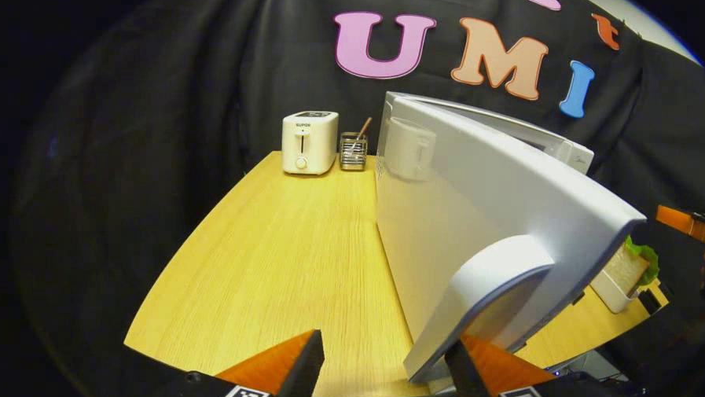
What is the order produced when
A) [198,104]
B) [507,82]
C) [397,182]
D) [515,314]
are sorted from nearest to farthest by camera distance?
[515,314] → [397,182] → [198,104] → [507,82]

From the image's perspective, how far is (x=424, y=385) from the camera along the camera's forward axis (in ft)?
0.564

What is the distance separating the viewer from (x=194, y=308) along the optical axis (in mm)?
241

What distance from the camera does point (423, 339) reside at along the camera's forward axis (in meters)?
0.129

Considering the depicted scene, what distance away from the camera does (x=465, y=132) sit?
0.475 feet

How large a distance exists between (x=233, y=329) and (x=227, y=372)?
0.177 m

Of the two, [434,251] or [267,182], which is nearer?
[434,251]

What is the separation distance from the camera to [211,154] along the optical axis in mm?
686

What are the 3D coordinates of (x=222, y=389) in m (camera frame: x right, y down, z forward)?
(-0.055, 0.080, 0.060)

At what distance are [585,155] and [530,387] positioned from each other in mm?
496

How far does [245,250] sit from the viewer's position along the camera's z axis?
1.153 feet

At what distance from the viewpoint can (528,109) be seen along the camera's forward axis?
0.678 metres

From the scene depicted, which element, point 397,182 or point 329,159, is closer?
point 397,182

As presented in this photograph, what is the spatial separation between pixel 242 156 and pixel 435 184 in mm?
836

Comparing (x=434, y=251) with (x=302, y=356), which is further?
(x=434, y=251)

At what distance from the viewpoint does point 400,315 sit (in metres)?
0.258

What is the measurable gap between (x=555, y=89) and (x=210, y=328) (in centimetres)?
116.2

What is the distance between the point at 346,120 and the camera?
2.617 ft

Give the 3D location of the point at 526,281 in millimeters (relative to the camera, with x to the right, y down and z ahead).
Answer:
(69, 36, 77)

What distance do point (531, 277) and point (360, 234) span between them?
333 mm

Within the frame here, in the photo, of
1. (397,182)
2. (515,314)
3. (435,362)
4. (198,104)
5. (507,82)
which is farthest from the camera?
(507,82)

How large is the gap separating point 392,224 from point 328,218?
165 mm

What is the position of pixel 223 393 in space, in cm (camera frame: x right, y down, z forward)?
(-5.4, 7.9, 5.8)
